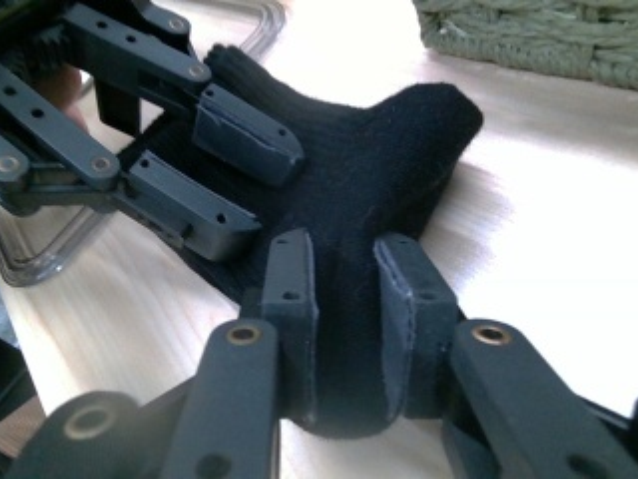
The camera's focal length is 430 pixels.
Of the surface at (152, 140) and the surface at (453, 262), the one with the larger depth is the surface at (152, 140).
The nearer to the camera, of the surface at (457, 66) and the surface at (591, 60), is the surface at (591, 60).
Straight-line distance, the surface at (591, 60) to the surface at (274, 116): 9.9 centimetres.
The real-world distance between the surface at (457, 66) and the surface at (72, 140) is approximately 13.2 centimetres.
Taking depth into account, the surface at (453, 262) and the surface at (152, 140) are 11.1 centimetres apart.
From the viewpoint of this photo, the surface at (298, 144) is 13.6 centimetres away.
